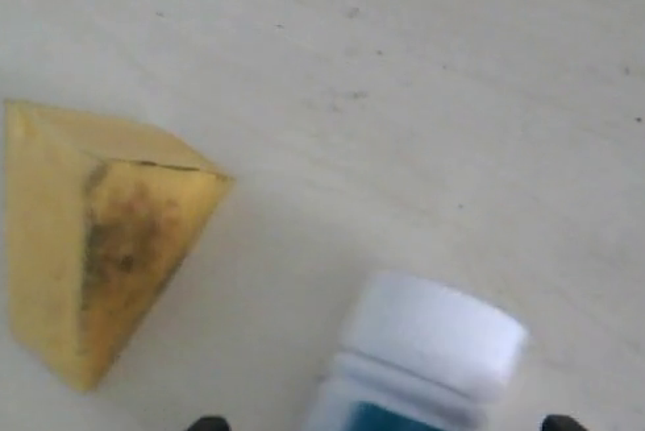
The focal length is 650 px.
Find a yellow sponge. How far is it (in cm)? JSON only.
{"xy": [109, 198], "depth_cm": 16.0}
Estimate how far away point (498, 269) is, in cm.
16.3
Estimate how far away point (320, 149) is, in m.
0.19
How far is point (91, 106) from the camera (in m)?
0.21
